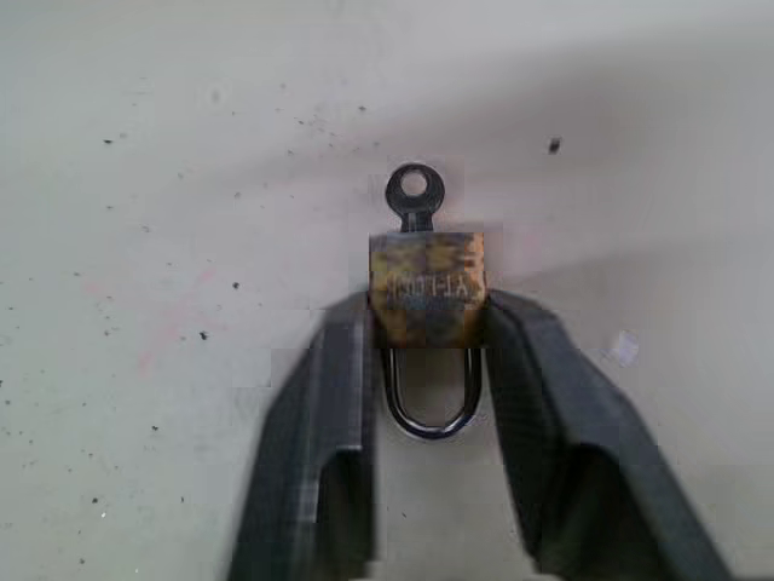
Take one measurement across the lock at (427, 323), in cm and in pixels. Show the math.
Real size ≈ 5.9 cm
Edge pixels: (427, 166), (427, 438)
Apparent size = 438 - 166 = 272 px
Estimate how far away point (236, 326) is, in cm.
10.7
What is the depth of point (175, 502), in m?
0.10
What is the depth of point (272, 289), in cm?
10.8
